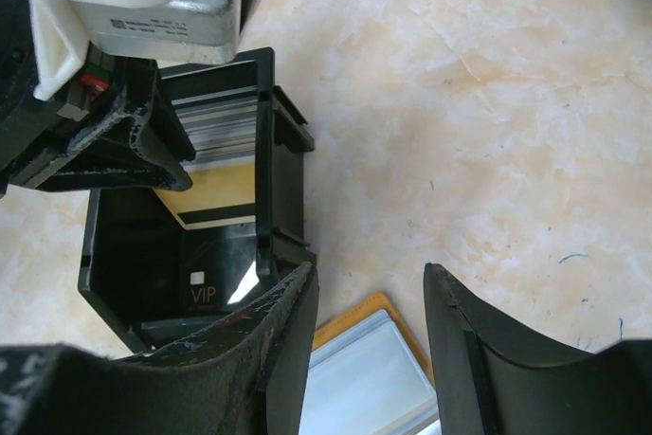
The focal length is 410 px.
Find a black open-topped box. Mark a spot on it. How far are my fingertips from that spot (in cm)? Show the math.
Where the fingertips would meet: pixel (372, 272), depth: about 14.9 cm
Black open-topped box: pixel (169, 275), depth: about 29.7 cm
Forward = object depth - fingertip depth = 29.7 - 14.9 = 14.8 cm
Right of the fingertips: about -15.2 cm
Down from the fingertips: about 2.3 cm
Distance = sqrt(forward^2 + right^2 + down^2) = sqrt(14.8^2 + (-15.2)^2 + 2.3^2) = 21.3 cm
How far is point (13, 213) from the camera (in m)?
0.356
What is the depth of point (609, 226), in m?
0.264
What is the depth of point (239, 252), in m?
0.305
